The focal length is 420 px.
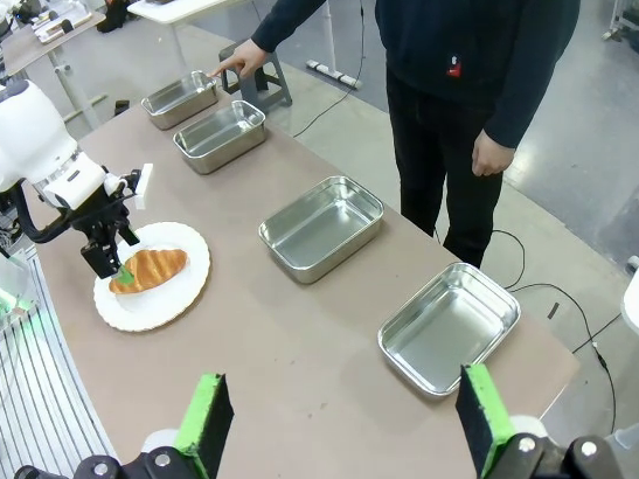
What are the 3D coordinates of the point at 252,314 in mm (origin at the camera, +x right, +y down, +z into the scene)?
(-101, 114, 630)

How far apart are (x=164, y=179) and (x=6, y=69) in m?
1.520

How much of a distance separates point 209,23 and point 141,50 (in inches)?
27.35

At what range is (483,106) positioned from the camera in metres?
0.821

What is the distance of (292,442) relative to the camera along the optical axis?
0.501 metres

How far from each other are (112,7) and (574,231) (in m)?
5.015

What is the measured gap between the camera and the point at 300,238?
709mm

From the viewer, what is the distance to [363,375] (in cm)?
54.9

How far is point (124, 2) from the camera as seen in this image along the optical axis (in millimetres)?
4038

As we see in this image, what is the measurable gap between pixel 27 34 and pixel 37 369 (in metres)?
2.207

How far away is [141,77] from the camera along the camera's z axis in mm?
3078

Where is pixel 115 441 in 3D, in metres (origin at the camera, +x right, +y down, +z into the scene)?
(-0.301, 0.291, 0.519)

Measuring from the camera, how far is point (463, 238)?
1.232 metres

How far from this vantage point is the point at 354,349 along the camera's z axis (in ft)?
1.885

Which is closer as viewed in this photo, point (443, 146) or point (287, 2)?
point (287, 2)

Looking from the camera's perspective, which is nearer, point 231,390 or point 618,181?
point 231,390

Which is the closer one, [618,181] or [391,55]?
[391,55]

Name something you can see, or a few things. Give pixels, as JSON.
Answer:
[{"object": "end pan", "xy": [179, 98]}]
